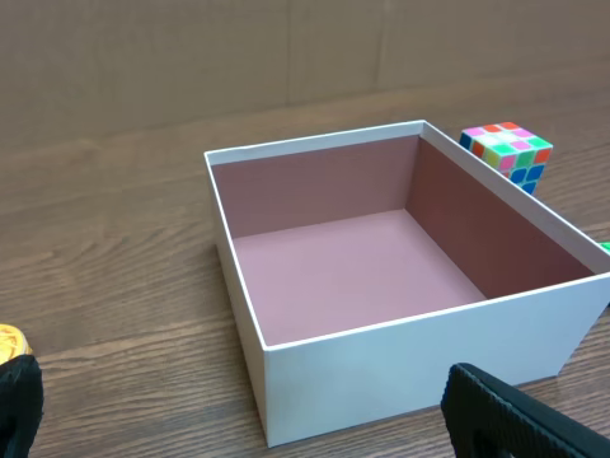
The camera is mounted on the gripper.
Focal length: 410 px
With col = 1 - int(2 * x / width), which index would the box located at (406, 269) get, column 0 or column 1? column 0
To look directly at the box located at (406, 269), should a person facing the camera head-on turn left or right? left
